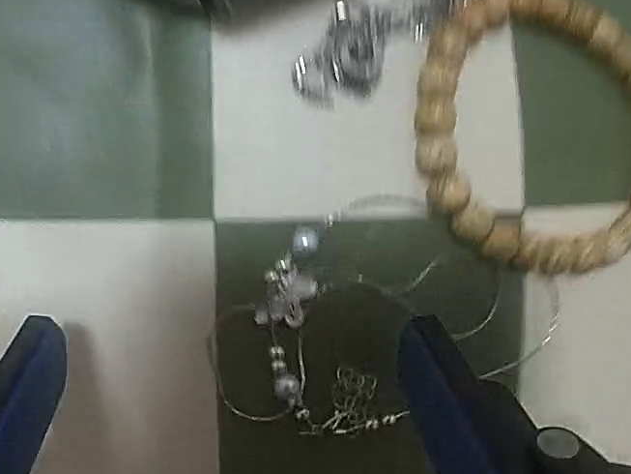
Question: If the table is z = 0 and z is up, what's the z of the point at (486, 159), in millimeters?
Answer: 0 millimetres.

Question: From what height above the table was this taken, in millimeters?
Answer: 134 millimetres.

